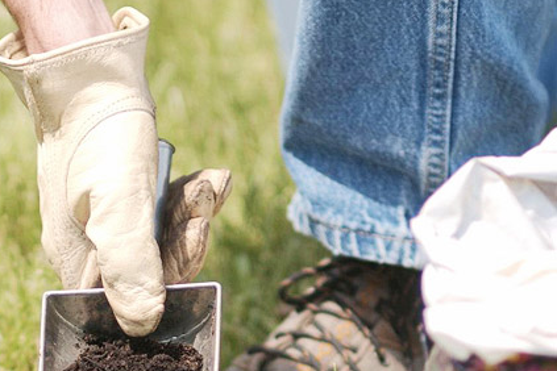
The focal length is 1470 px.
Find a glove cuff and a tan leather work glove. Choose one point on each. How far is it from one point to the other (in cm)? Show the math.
Glove cuff: pixel (79, 73), depth ~ 104.2 cm
Tan leather work glove: pixel (108, 171), depth ~ 103.9 cm
Difference in the image plane ~ 7.3 cm
Depth difference = 104.2 - 103.9 = 0.3 cm
Distance = sqrt(difference in the image plane**2 + depth difference**2) = sqrt(7.3**2 + 0.3**2) = 7.3 cm
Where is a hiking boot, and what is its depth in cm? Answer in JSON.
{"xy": [328, 370], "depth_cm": 118.4}
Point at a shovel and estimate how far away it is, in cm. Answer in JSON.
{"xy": [102, 321], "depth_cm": 109.9}
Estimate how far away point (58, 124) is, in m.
1.075
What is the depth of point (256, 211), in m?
1.475
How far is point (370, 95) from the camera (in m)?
1.163
